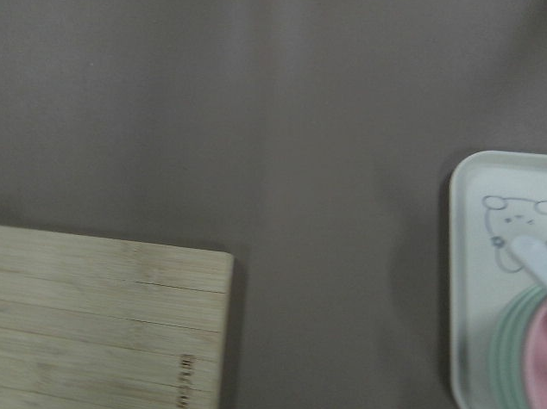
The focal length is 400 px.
Question: Which is closer to where the photo was taken from, point (537, 15) or point (411, 374)? Format: JSON
Answer: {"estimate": "point (411, 374)"}

Question: the depth at point (309, 20)? Report lengths in mm. Format: JSON
Answer: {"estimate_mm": 397}

Question: Kindly provide the distance between point (537, 15) and point (476, 392). Report lengths in mm. Format: JSON
Answer: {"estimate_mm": 339}

Question: How much farther than point (476, 392) is point (73, 271) from the camera? Report lengths in mm. Format: JSON
Answer: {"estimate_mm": 45}

Question: Point (455, 383) and point (411, 374): distance? Report lengths in mm. Format: JSON
Answer: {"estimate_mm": 31}

Question: At what distance from the camera does point (512, 272) appear? Report lengths in mm. Format: JSON
Answer: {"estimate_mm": 316}

Question: Estimate depth: point (455, 383). Report lengths in mm. Format: JSON
Answer: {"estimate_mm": 298}

